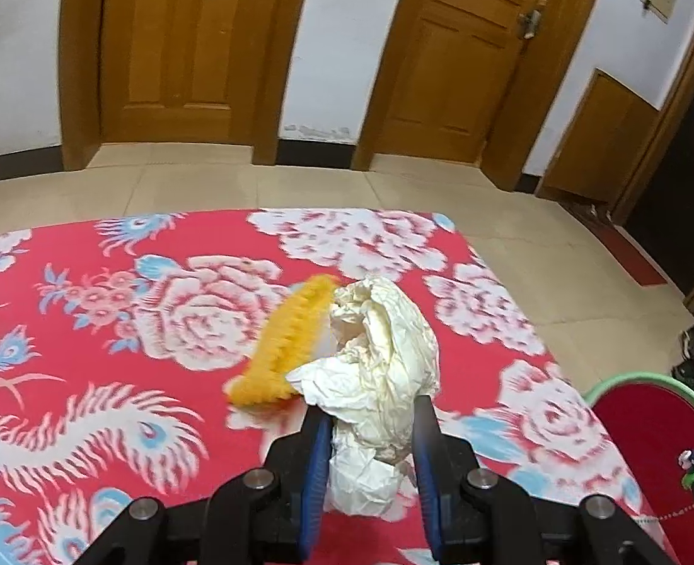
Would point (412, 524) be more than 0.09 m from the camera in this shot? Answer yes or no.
Yes.
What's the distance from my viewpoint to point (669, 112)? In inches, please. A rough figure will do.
Roughly 65 in.
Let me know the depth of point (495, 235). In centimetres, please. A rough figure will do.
Roughly 161 cm.
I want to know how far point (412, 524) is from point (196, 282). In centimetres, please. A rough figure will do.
Roughly 22 cm.
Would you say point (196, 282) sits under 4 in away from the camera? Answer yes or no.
No.
